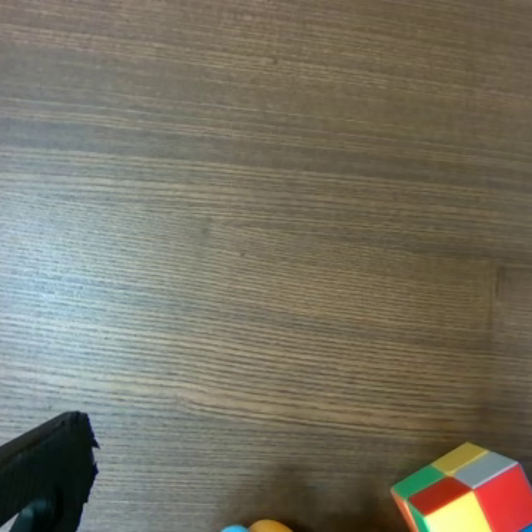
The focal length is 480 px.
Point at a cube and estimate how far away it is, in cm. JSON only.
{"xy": [466, 494], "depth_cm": 20.3}
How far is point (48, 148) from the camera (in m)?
0.25
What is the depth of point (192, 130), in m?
0.27
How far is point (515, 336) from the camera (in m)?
0.27
